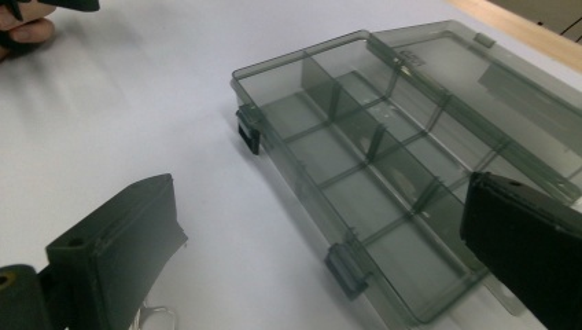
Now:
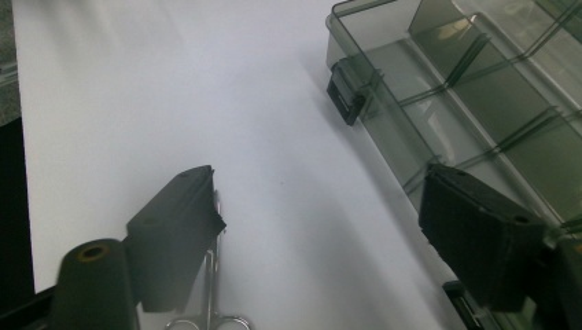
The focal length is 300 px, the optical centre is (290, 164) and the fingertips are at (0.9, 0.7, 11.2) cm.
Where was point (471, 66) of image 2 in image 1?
[338, 106]
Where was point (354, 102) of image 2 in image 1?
[252, 135]
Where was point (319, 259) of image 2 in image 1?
[231, 254]
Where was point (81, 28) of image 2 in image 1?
[45, 102]
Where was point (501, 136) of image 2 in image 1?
[367, 153]
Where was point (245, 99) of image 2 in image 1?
[176, 144]
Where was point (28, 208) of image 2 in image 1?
out of view
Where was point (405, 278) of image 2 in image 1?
[300, 262]
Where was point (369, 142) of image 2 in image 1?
[271, 165]
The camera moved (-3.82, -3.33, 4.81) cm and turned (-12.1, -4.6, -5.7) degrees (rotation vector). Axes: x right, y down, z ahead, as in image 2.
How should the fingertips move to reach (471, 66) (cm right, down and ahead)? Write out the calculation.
Match in image 1: (338, 106)
Lens distortion: small
With the camera's turn undone = (338, 106) rotated by (12.1, 4.6, 5.7) degrees = (377, 42)
Parallax in x = 377 - 471 = -94 px
Pixels from centre = 377 - 290 = 87 px
Depth = (focal length × move right - pixels from centre × move ahead) / parallax = (300 × (-3.82) - 87 × 4.81) / (-94) = (-1146 - 418.47) / (-94) = -1564.47 / (-94) = 16.6 cm
Right of the camera = (x - centre x) × depth / focal length = (471 - 290) × 16.6 / 300 = 10.0 cm
Down from the camera = (y - centre y) × depth / focal length = (66 - 164) × 16.6 / 300 = -5.4 cm
Offset = (right, down, depth) - fingertips = (10.0, -5.4, 16.6) - (0.9, 0.7, 11.2) = (9.1, -6.1, 5.4) cm
Between the fingers? no
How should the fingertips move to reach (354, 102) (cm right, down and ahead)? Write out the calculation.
Match in image 1: (252, 135)
Lens distortion: small
With the camera's turn undone = (252, 135) rotated by (12.1, 4.6, 5.7) degrees = (282, 67)
Parallax in x = 282 - 354 = -72 px
Pixels from centre = 282 - 290 = -8 px
Depth = (focal length × move right - pixels from centre × move ahead) / parallax = (300 × (-3.82) - (-8) × 4.81) / (-72) = (-1146 - (-38.48)) / (-72) = -1107.52 / (-72) = 15.4 cm
Right of the camera = (x - centre x) × depth / focal length = (354 - 290) × 15.4 / 300 = 3.3 cm
Down from the camera = (y - centre y) × depth / focal length = (102 - 164) × 15.4 / 300 = -3.2 cm
Offset = (right, down, depth) - fingertips = (3.3, -3.2, 15.4) - (0.9, 0.7, 11.2) = (2.4, -3.9, 4.2) cm
Between the fingers? no
